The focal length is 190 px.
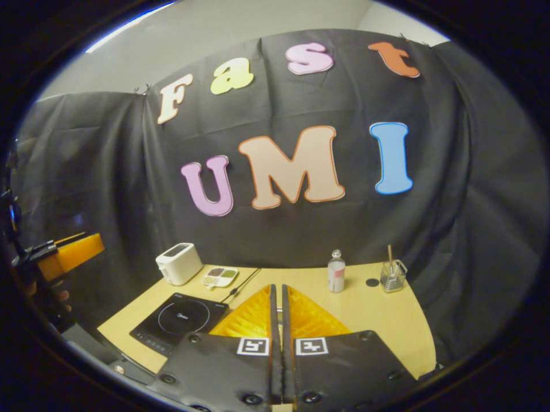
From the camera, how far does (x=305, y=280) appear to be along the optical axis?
0.715 metres

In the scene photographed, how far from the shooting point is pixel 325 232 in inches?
28.48

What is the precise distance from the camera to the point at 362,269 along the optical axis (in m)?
0.702

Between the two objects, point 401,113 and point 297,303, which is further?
point 401,113

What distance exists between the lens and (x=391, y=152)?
55.7cm

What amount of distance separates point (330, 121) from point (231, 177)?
467 millimetres

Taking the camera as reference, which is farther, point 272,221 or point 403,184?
point 272,221

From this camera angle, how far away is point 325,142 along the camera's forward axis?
616 millimetres

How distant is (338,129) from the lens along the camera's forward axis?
1.924 ft

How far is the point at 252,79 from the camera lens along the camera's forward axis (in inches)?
23.35

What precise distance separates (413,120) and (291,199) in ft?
2.060

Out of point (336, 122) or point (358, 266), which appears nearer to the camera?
point (336, 122)

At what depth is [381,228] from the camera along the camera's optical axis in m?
0.656

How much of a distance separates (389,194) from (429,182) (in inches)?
7.90

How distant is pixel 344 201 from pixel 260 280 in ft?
1.717

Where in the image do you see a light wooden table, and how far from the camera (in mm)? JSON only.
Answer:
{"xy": [368, 309], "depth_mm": 464}

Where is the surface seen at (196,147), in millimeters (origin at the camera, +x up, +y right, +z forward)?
(302, -356, 749)

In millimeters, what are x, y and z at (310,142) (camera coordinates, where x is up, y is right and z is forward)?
(265, 128, 629)
